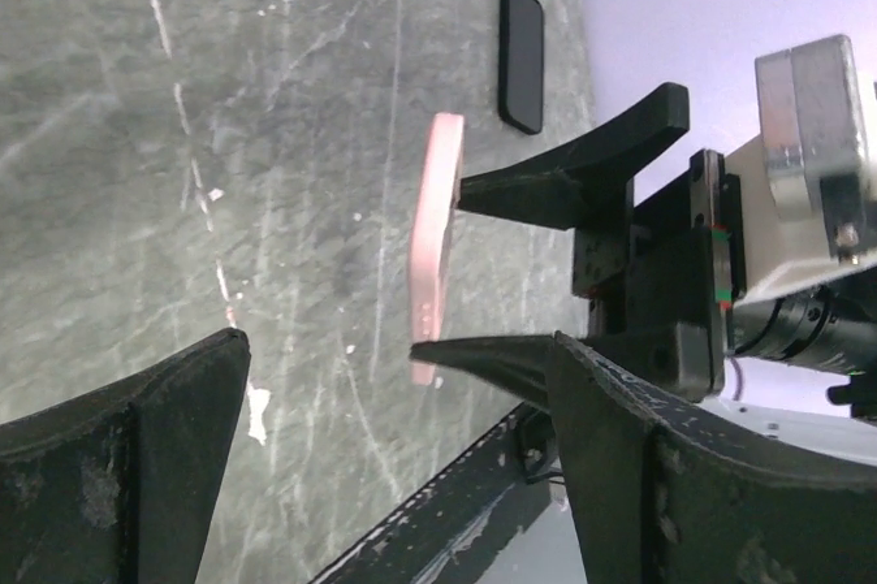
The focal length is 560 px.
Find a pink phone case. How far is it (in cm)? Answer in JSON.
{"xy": [440, 190], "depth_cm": 20.1}
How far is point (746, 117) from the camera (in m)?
0.702
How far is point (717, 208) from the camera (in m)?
0.206
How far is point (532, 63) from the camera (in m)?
0.600
